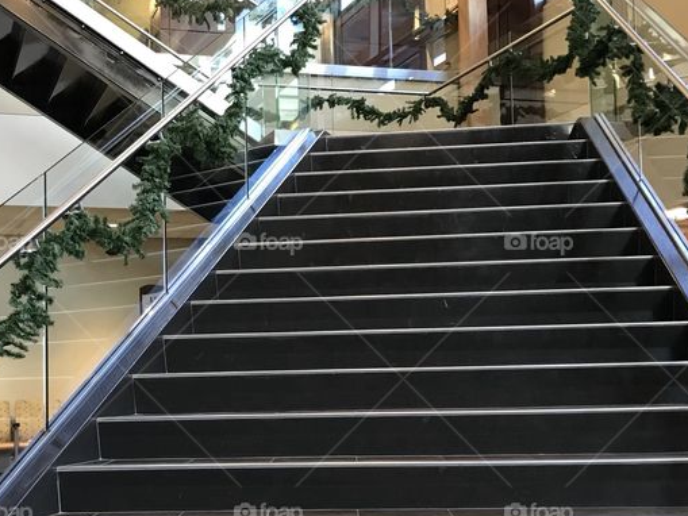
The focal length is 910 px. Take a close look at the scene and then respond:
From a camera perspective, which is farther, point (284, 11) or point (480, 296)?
point (284, 11)

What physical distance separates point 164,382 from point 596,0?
402 centimetres

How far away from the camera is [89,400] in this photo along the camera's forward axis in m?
3.62

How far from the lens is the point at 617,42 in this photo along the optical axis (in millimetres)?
5905

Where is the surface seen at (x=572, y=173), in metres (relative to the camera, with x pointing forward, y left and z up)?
(5.74, -1.37, 0.50)

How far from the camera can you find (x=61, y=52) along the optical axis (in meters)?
6.97

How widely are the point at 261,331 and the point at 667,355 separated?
1793mm

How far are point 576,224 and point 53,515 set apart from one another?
126 inches

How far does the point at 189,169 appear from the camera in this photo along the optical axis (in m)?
5.06

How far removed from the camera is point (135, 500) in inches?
127

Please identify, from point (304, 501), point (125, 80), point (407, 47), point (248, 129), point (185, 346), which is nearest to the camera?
point (304, 501)

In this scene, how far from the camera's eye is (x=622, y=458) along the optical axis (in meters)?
3.29

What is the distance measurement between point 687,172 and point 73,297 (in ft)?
9.49

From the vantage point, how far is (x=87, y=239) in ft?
12.7

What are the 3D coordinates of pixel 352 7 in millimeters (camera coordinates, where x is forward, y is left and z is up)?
(9590, -59, 2559)

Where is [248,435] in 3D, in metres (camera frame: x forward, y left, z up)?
(3.48, 0.37, -0.69)

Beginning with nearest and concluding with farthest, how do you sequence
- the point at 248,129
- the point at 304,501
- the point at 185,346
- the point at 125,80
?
1. the point at 304,501
2. the point at 185,346
3. the point at 248,129
4. the point at 125,80

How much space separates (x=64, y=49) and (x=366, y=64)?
142 inches

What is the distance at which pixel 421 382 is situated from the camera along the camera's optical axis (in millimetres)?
3801

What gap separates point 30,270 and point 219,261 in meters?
1.45

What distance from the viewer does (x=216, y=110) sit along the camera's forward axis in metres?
5.77

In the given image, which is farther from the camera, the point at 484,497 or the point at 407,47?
the point at 407,47

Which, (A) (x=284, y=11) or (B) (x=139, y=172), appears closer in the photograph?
(B) (x=139, y=172)
